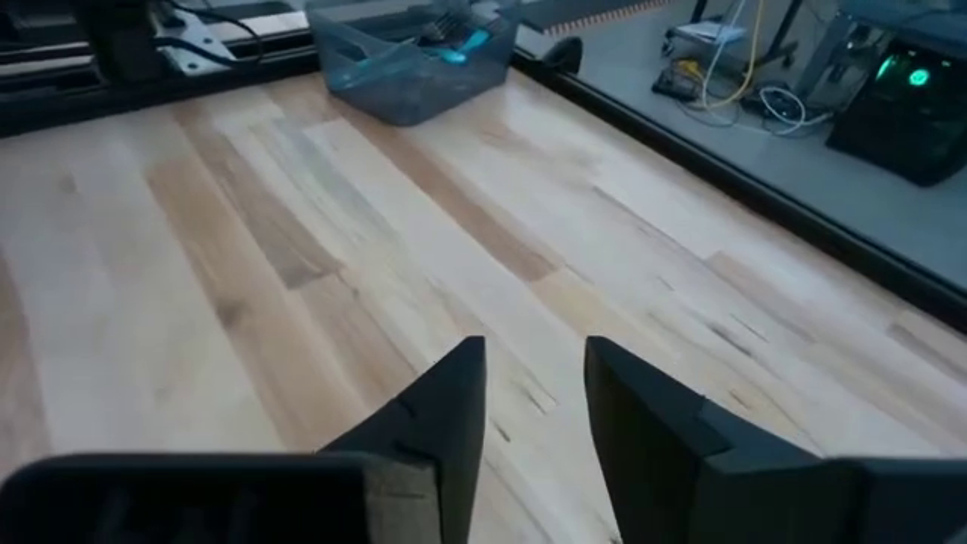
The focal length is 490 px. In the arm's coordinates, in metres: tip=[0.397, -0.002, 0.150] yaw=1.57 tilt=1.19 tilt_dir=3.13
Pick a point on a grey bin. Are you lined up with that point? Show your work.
Grey bin: pixel (410, 62)
Spot straight below the gripper: below the picture
Gap right in the picture ~ -0.083 m
Gap up in the picture ~ 0.376 m
Picture right, in the arm's axes = (cos(yaw), sin(yaw)) = (cos(1.57), sin(1.57)) = (0.001, 1.000)
Picture up, in the arm's axes = (-sin(yaw), cos(yaw)) = (-1.000, 0.001)
Move = gap right * picture right + gap up * picture up = -0.083 * (0.001, 1.000) + 0.376 * (-1.000, 0.001) = (-0.376, -0.083) m
New position = tip + move = (0.397, -0.002) + (-0.376, -0.083) = (0.021, -0.085) m
Distance to move = sqrt((-0.376)**2 + (-0.083)**2) = 0.385 m
Lined up (within 0.02 m)? 0.385 >= 0.02, so no
